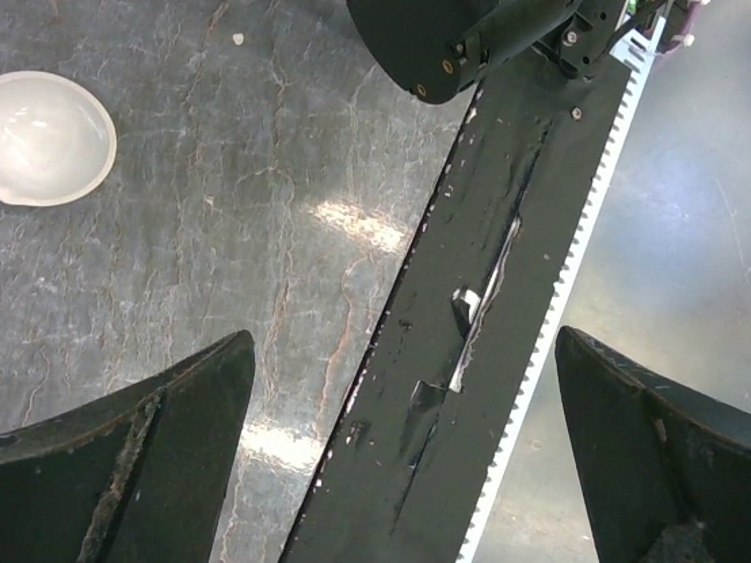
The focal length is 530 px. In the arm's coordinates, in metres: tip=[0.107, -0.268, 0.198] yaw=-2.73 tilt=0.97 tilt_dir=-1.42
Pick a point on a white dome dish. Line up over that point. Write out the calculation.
White dome dish: at (42, 136)
Where the gripper would land: (301, 316)
Offset right in the image ≈ -0.133 m
Offset up in the image ≈ 0.094 m
Image right, in the arm's axes = (cos(yaw), sin(yaw)) = (cos(-2.73), sin(-2.73)) = (-0.916, -0.400)
Image up, in the arm's axes = (-sin(yaw), cos(yaw)) = (0.400, -0.916)
Move = offset right * image right + offset up * image up = -0.133 * (-0.916, -0.400) + 0.094 * (0.400, -0.916) = (0.159, -0.033) m
Goal = tip + move = (0.107, -0.268) + (0.159, -0.033) = (0.266, -0.301) m
Distance to move = sqrt(0.159^2 + (-0.033)^2) = 0.162 m
Lined up to begin with (within 0.02 m)? 0.162 >= 0.02, so no
